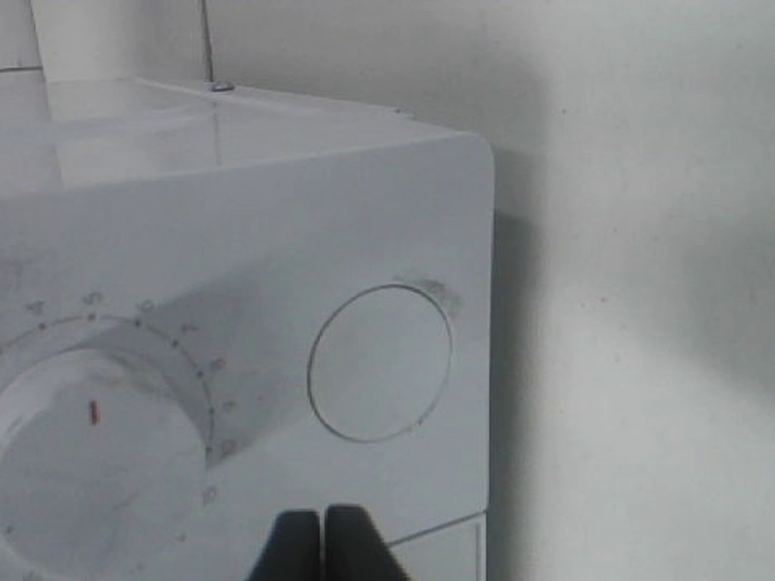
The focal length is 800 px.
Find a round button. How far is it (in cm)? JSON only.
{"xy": [381, 363], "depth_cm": 17.2}
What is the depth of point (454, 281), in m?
0.173
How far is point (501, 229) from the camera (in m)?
0.198
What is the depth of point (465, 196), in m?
0.168
